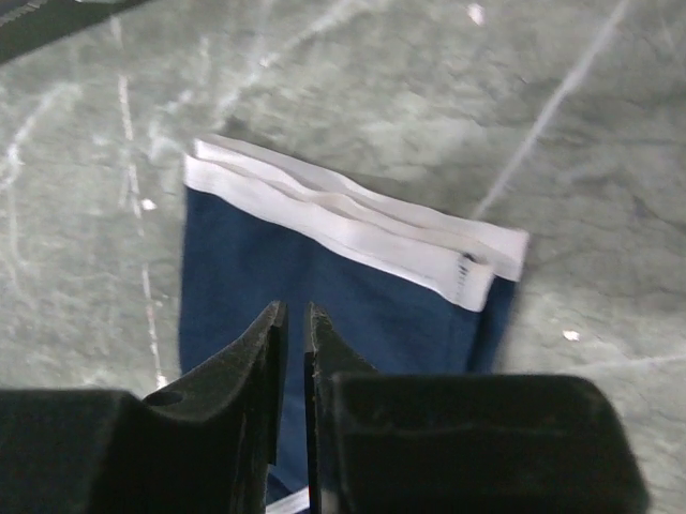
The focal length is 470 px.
(1) What's the depth of the spot at pixel <98, 48> in this frame in inches? A rough figure will do. Tell me briefly.
Solution: The depth of the spot at pixel <98, 48> is 9 in.
(2) How far is the spot at pixel <170, 125> from where the picture was taken in inches? A rough figure will do. Tell me briefly.
Solution: The camera is separated from the spot at pixel <170, 125> by 8 in.
(3) Give the depth of the spot at pixel <23, 346> relative to the camera. Give it in inches. A rough figure will do. Tell me briefly.
Solution: From where the picture was taken, the spot at pixel <23, 346> is about 15 in away.
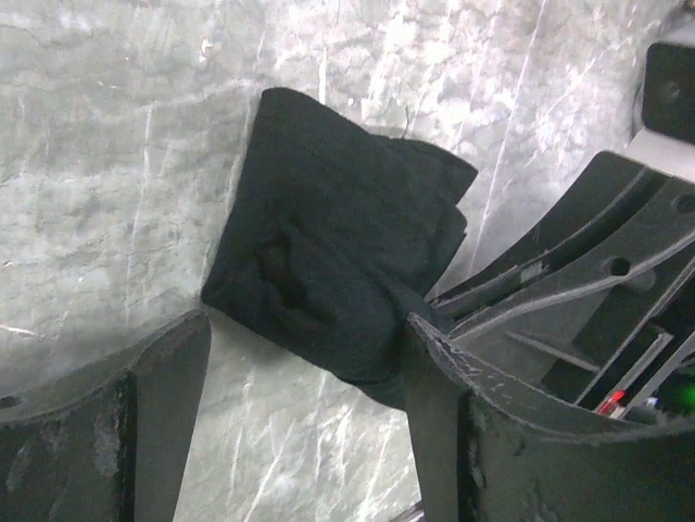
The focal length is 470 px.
(4) What's the depth of the spot at pixel <230, 302> in this frame in inches? A rough figure will do. Tell me briefly.
Solution: The depth of the spot at pixel <230, 302> is 6 in.
(5) How far is the spot at pixel <485, 442> from where the picture was taken in inches? A rough figure will do. Tell me briefly.
Solution: The camera is separated from the spot at pixel <485, 442> by 3 in.
(6) Give the depth of the spot at pixel <513, 134> relative to the camera. Give it in inches. A rough figure will do. Tell me briefly.
Solution: From where the picture was taken, the spot at pixel <513, 134> is about 11 in away.
